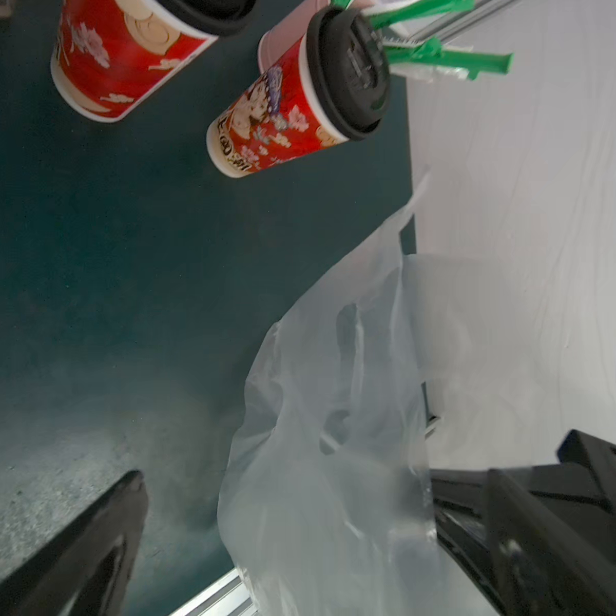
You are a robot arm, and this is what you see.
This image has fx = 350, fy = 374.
### Determine the physical width of the cup near (315, 103).
81 millimetres

### Nearer to camera: the black lid near (346, 58), or the green straw near (428, 52)?
The black lid

### What's the biggest dimension of the cup near (315, 103)?
159 millimetres

### camera to the cup near (315, 103) distance pls
242 millimetres

